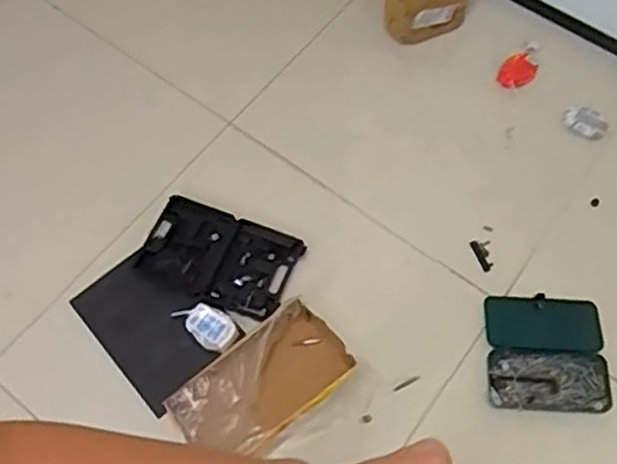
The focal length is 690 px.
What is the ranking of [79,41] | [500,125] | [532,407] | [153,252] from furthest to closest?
[79,41] > [500,125] > [153,252] > [532,407]

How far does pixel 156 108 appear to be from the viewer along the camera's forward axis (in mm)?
1823

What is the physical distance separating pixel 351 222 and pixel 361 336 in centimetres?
28.0

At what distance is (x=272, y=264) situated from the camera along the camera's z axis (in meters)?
1.59

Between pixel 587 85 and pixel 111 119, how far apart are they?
123.9cm

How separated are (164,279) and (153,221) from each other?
14.3 cm

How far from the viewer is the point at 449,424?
56.97 inches

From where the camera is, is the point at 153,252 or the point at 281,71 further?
the point at 281,71

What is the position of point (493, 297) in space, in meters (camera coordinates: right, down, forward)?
(0.414, 0.145, 1.549)

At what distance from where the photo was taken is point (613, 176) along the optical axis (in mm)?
1683

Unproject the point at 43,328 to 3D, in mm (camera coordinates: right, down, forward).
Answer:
(-590, 213, 1575)

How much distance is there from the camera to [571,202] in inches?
65.70

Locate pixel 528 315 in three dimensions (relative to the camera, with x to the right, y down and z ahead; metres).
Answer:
(0.482, 0.182, 1.524)

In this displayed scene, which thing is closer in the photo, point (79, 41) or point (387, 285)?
point (387, 285)

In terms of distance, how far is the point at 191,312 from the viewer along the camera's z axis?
153.2 cm

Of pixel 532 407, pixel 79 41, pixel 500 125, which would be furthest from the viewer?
pixel 79 41

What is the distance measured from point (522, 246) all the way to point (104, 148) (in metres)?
1.05

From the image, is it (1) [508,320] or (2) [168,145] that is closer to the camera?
(1) [508,320]

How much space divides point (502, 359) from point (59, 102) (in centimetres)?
127.5

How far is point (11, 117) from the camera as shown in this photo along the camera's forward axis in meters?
1.79

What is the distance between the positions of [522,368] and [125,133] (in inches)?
43.51

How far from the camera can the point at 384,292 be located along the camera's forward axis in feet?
5.20

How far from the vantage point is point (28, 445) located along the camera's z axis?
40.4 cm
